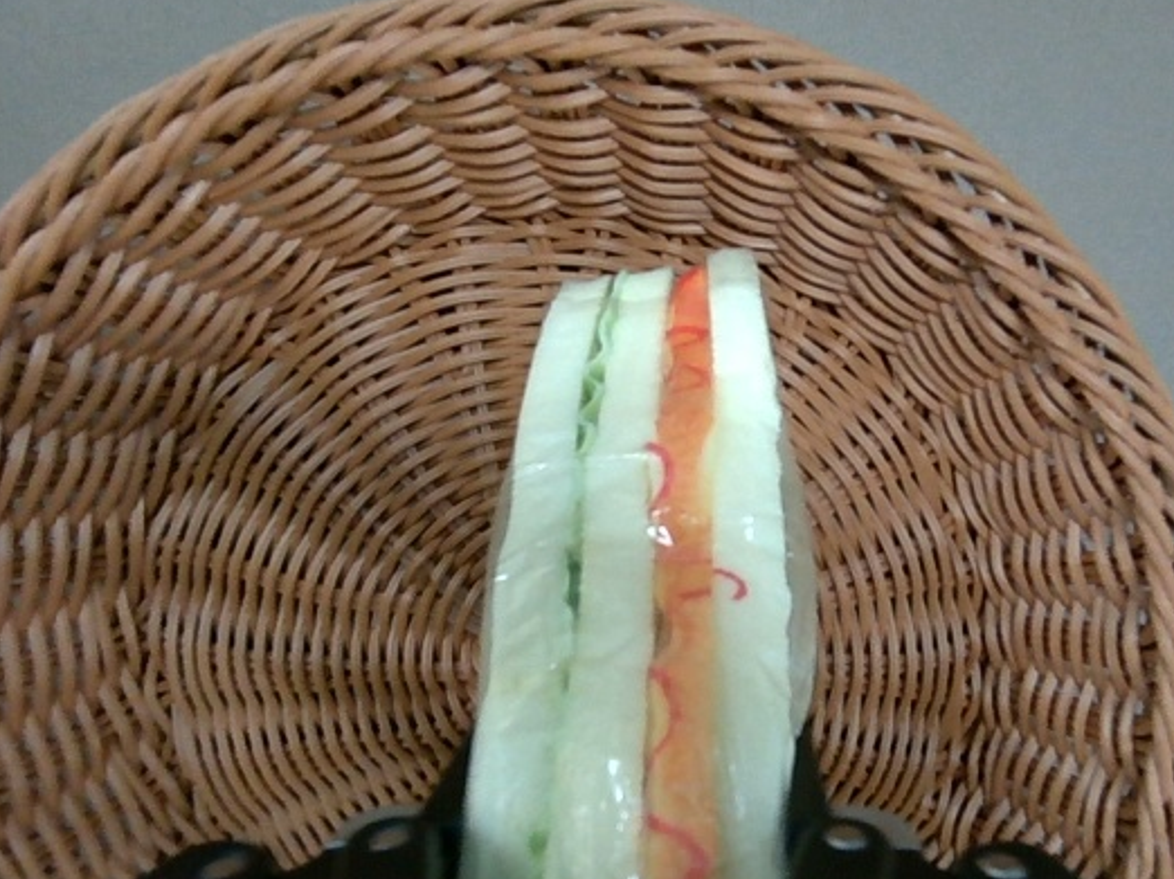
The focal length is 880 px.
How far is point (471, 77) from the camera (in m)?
0.173
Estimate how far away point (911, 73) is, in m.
0.226
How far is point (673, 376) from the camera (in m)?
0.155
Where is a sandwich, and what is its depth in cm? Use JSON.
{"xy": [648, 653], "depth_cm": 13.1}
